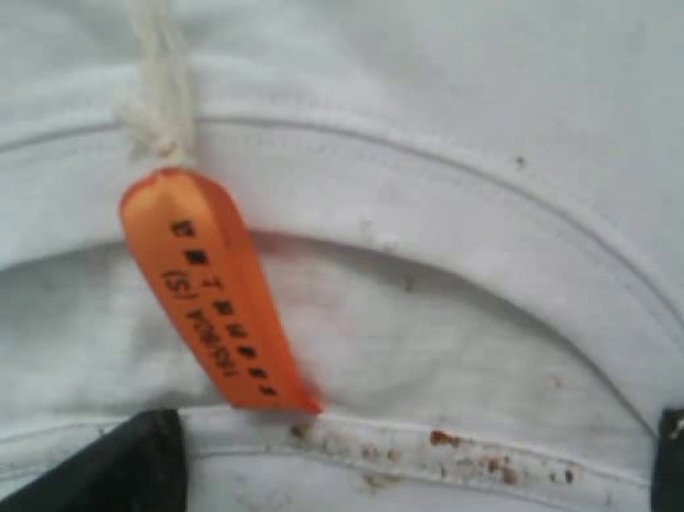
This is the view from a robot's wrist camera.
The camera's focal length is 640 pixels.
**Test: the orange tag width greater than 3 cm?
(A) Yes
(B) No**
(B) No

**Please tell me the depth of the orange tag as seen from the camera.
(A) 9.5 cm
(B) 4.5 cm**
(A) 9.5 cm

